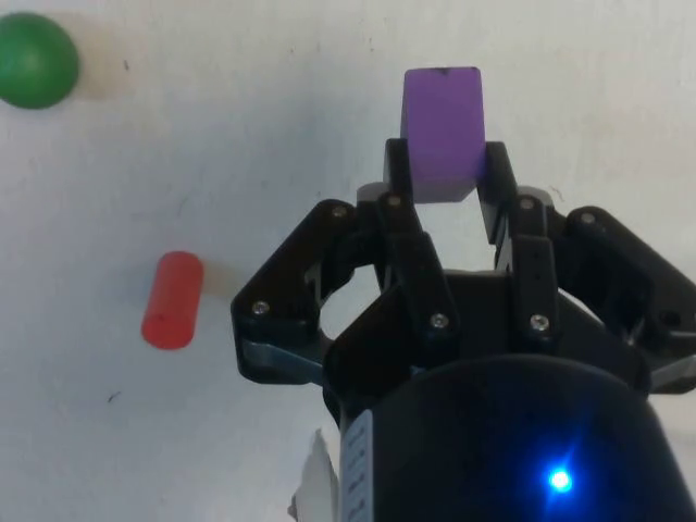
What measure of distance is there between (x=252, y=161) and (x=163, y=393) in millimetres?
202

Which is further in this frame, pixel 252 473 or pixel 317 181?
pixel 252 473

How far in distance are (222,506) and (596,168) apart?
0.41 meters

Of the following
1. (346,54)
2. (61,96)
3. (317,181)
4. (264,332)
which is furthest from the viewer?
(317,181)

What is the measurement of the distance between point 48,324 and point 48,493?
0.18 meters

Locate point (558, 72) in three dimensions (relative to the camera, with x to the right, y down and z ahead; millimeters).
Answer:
(114, -110, 366)

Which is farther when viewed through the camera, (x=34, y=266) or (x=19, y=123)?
(x=34, y=266)

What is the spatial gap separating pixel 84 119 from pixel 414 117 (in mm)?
224

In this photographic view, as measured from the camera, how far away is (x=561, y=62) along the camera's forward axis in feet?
1.19

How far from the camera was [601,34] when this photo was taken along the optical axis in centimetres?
35.5

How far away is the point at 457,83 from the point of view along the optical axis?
0.698 feet

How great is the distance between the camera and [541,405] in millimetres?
112

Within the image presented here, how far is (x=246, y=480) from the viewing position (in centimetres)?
55.4

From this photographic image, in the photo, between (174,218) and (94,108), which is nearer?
(94,108)

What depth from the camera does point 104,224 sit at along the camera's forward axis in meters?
0.40

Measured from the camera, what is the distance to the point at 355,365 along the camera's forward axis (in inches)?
5.50

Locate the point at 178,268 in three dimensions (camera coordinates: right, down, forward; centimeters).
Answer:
(-10.3, -0.3, 40.1)

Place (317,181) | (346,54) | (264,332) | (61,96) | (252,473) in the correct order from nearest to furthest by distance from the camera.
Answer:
(264,332), (61,96), (346,54), (317,181), (252,473)

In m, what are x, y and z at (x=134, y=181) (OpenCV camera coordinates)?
(-0.125, -0.053, 0.384)

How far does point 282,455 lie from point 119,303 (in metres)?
0.19

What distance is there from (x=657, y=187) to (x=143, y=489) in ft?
1.48

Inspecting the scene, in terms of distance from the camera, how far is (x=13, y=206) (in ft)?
1.27

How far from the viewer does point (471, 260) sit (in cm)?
43.5
